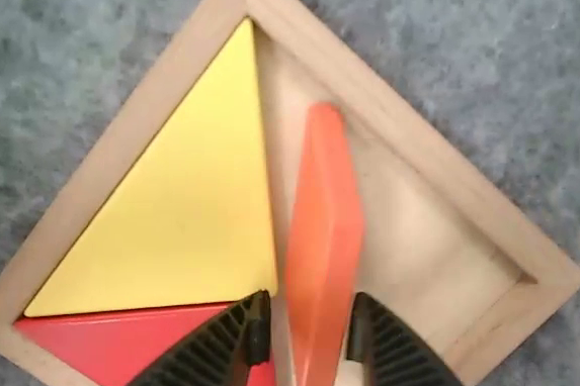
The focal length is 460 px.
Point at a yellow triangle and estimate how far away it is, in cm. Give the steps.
Pixel: (180, 235)
Edge pixels: (134, 165), (275, 271)
Size in pixels = sqrt((275 - 134)**2 + (271 - 165)**2) = 176 px
Physical size ~ 4.7 cm
Distance from the camera = focal length * physical size / size in pixels = 460 * 4.7 / 176 = 12.3 cm
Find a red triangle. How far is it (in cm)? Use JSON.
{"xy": [110, 346], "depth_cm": 13.2}
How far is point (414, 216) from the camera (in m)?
0.128
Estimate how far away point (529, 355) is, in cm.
14.2
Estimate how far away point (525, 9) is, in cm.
11.7
